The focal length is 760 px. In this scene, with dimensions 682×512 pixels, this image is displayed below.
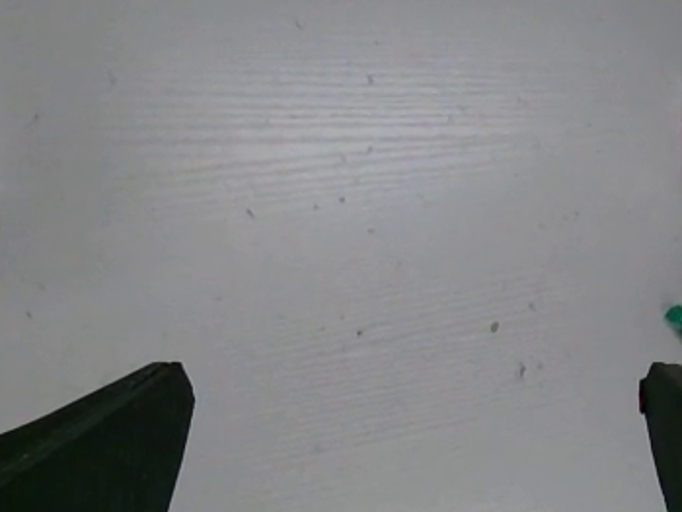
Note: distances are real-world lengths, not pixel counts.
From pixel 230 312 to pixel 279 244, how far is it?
0.04m

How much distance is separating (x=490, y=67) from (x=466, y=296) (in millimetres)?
121

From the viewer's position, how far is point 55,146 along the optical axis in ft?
1.09

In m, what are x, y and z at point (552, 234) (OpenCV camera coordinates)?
(0.111, -0.011, 0.392)

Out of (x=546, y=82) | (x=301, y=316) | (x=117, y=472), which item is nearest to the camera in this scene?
(x=117, y=472)

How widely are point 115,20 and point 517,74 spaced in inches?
7.68

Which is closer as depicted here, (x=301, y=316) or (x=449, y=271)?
(x=301, y=316)

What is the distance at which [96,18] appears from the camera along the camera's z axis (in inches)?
13.50

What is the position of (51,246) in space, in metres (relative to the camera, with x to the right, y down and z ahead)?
(-0.116, -0.003, 0.326)

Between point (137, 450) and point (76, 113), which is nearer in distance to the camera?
point (137, 450)

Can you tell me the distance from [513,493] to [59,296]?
226 millimetres

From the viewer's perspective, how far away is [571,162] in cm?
40.1

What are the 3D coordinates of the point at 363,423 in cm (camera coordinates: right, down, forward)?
(1.1, 7.7, 35.1)

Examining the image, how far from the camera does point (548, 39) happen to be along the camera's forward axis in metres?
0.41

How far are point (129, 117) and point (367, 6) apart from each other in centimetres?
12.6

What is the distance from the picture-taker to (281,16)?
14.42 inches

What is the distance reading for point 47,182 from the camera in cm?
32.9

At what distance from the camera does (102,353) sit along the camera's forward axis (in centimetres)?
32.5

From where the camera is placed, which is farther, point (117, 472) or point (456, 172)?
point (456, 172)

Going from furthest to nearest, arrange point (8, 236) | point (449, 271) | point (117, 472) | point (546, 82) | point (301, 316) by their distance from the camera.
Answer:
1. point (546, 82)
2. point (449, 271)
3. point (301, 316)
4. point (8, 236)
5. point (117, 472)

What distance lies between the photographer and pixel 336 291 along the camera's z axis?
14.01 inches

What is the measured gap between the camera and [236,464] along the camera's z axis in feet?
1.09

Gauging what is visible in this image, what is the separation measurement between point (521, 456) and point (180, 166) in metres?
0.21
